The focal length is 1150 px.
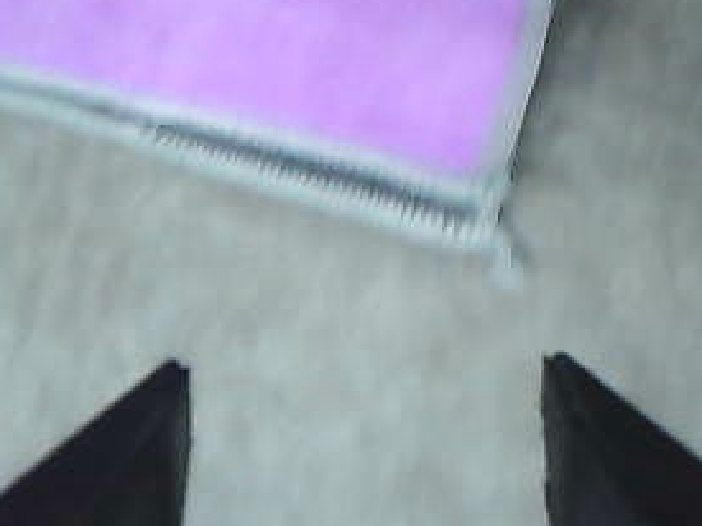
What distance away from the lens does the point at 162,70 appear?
0.28m

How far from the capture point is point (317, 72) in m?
0.26

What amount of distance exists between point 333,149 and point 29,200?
0.310 feet

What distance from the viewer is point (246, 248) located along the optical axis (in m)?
0.28

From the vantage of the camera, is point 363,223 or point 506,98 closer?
point 506,98

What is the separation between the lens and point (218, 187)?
11.07 inches

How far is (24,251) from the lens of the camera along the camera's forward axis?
30.7cm

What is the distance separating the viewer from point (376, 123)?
25.1 cm

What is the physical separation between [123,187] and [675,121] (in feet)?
0.45

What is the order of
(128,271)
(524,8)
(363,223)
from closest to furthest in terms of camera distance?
(524,8) → (363,223) → (128,271)

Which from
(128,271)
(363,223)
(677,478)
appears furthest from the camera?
(128,271)

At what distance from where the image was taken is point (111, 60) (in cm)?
28.7

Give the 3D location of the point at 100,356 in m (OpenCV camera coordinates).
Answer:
(-0.063, 0.023, 0.297)

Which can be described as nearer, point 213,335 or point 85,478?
point 85,478

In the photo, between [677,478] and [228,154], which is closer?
[677,478]

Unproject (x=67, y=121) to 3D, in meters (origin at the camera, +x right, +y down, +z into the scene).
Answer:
(-0.074, -0.037, 0.301)

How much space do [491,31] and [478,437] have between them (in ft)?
0.28

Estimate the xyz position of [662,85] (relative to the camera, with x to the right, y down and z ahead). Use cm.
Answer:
(6.4, -3.6, 23.3)

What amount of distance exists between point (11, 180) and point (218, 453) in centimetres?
9.3

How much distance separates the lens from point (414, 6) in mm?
246

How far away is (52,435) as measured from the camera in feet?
1.00

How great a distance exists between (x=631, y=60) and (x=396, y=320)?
0.252 ft
